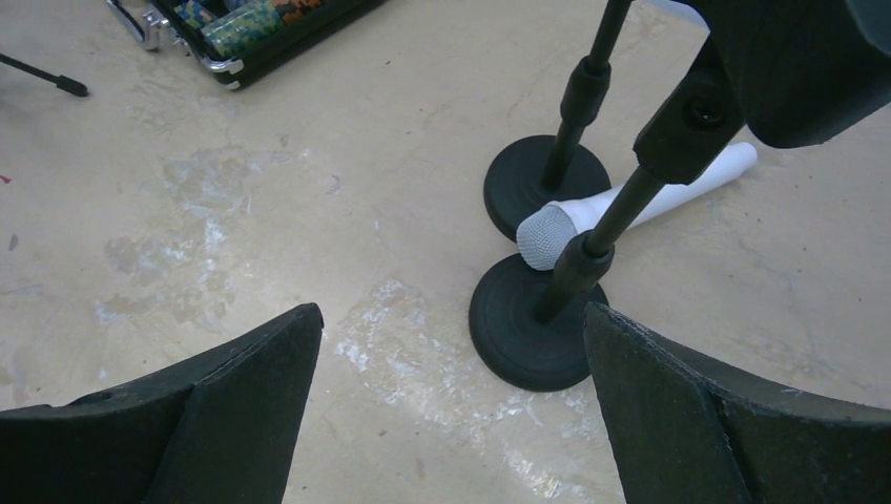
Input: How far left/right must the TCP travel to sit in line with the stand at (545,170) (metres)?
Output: 0.077 m to the right, approximately.
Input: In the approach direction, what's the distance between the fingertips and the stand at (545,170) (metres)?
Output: Still 0.223 m.
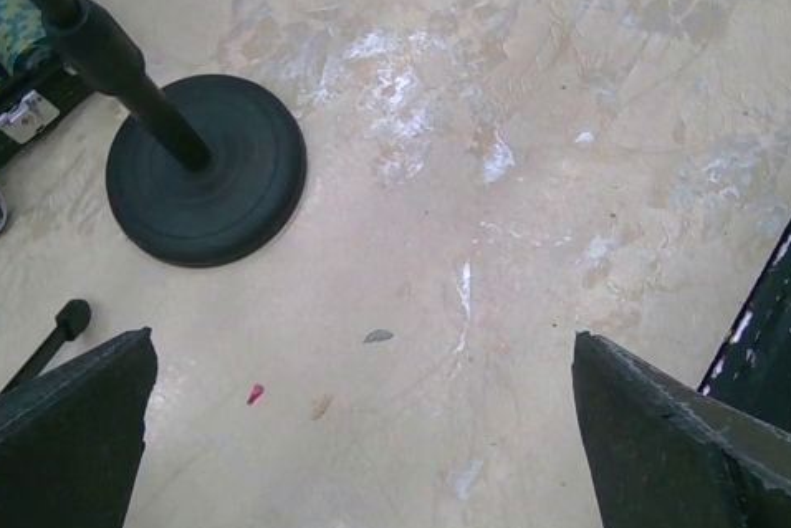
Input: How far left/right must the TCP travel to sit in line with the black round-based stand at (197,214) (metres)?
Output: 0.097 m to the left, approximately.
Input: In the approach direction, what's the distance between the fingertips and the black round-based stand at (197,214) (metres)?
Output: Still 0.170 m.
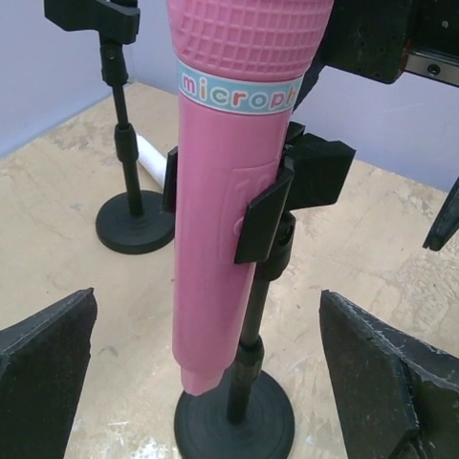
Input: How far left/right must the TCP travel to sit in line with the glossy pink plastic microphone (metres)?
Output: 0.012 m to the right, approximately.
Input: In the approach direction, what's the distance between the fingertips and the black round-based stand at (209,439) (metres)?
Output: Still 0.024 m.
